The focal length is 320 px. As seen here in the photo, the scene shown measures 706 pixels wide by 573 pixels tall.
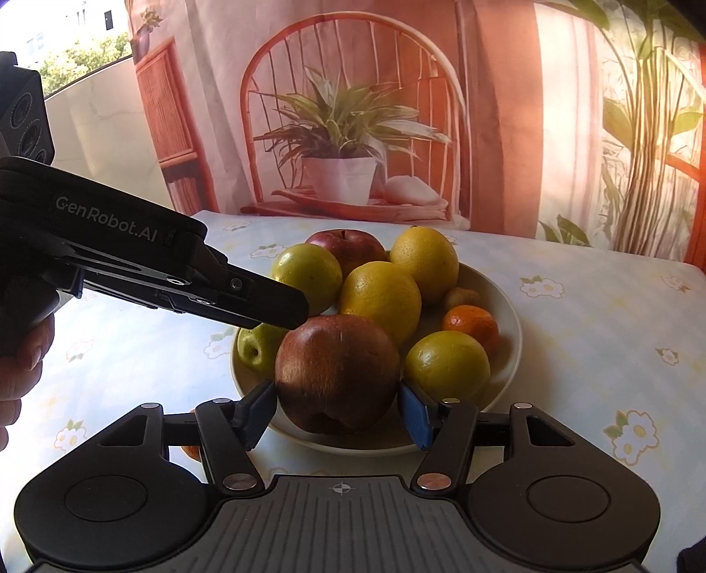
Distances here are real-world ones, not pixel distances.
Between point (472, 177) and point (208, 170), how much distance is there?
551 mm

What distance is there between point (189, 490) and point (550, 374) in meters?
0.23

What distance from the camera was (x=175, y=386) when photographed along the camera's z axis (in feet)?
0.78

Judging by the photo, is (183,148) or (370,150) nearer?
(370,150)

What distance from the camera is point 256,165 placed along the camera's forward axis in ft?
1.97

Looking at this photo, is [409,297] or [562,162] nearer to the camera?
[409,297]

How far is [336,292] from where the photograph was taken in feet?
0.70

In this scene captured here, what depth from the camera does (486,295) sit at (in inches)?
9.08

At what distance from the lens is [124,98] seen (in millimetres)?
696

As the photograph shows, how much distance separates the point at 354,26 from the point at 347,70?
76 millimetres

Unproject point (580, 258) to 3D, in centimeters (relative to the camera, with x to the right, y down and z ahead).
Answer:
(27.9, -5.8, 29.9)

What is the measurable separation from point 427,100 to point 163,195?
2.869 feet

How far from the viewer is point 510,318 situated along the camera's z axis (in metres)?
0.20

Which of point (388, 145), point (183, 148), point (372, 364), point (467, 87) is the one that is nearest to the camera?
point (372, 364)

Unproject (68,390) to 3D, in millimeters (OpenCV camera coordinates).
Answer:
(-268, 81, 240)

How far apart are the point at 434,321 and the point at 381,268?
0.203 ft

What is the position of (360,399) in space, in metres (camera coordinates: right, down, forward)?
(0.009, 0.033, 0.119)

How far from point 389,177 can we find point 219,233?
28.3 centimetres

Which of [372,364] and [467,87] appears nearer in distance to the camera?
[372,364]

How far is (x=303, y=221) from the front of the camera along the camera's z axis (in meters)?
0.47

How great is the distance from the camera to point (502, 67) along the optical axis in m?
0.31

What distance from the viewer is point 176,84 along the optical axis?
53.2 cm

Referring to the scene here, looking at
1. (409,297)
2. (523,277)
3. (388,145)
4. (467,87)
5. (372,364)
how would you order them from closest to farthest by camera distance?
1. (372,364)
2. (409,297)
3. (523,277)
4. (467,87)
5. (388,145)
